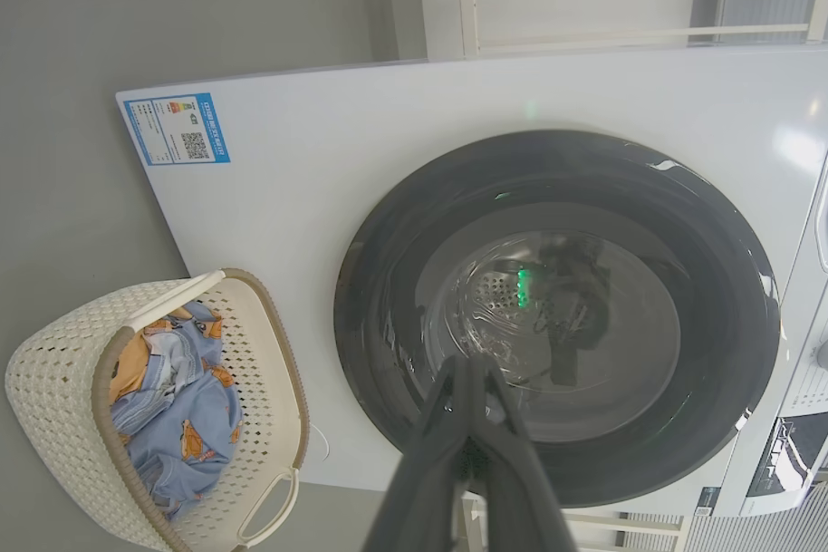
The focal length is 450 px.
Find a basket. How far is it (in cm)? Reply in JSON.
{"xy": [61, 365], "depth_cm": 34.6}
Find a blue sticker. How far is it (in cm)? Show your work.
Location: (174, 121)
Edges: (173, 96), (180, 163)
Size in the image = √((180 - 173)² + (163 - 96)²) = 67 px
Real size ≈ 6.6 cm
Depth = focal length · real size / size in the image = 450 · 6.6 / 67 = 44.3 cm
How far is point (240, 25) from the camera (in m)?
0.67
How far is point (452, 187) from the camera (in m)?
0.41
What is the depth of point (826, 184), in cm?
38.3
